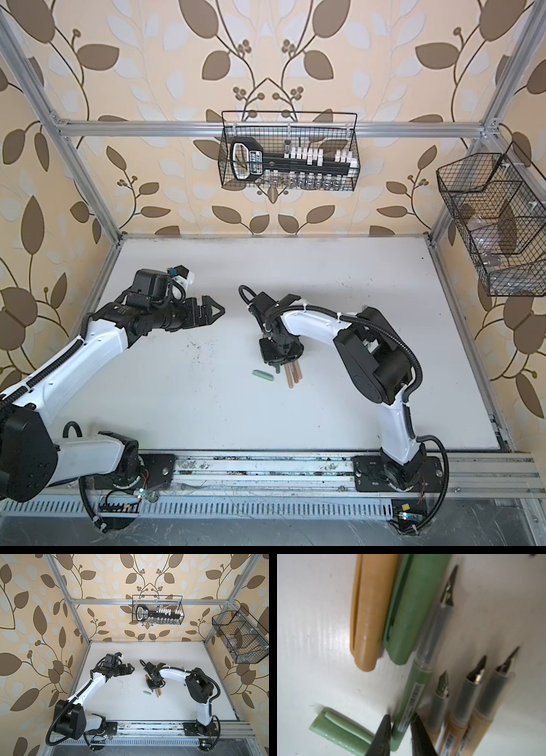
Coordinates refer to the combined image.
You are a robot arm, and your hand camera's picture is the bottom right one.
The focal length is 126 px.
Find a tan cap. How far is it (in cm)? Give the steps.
Position in the image: (368, 614)
Edges: (351, 601), (388, 606)
Span in the image = √((388 - 351)² + (606 - 601)²) = 37 px
Real span ≈ 1.8 cm
Distance = focal length · real span / span in the image = 126 · 1.8 / 37 = 6.1 cm
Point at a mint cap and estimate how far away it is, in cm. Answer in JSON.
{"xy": [341, 733], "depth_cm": 10.1}
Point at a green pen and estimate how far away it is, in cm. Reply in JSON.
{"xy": [415, 684], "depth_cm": 6.9}
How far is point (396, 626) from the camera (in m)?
0.058
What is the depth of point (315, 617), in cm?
6.9
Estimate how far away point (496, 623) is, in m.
0.060
